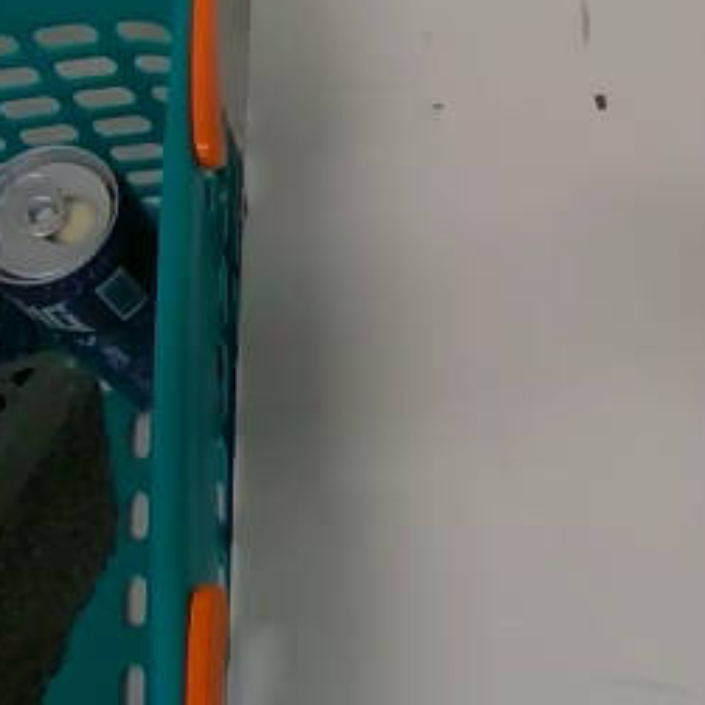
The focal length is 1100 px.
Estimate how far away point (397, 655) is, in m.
0.32
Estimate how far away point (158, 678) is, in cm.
25.7
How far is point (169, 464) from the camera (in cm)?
27.7
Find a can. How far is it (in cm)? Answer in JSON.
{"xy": [60, 237], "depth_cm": 37.3}
